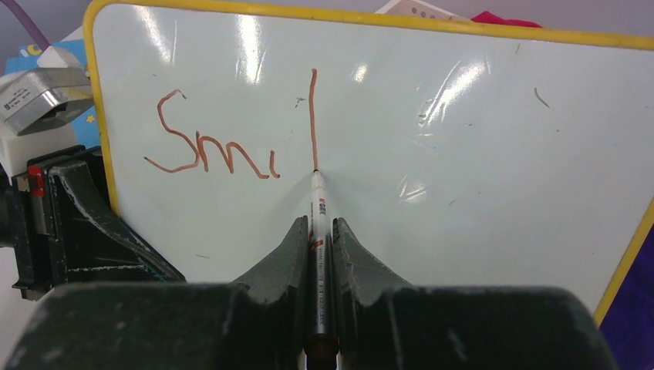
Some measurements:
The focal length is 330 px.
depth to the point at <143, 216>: 24.7 centimetres.
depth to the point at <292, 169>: 21.2 centimetres.
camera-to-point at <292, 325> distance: 7.9 centimetres.
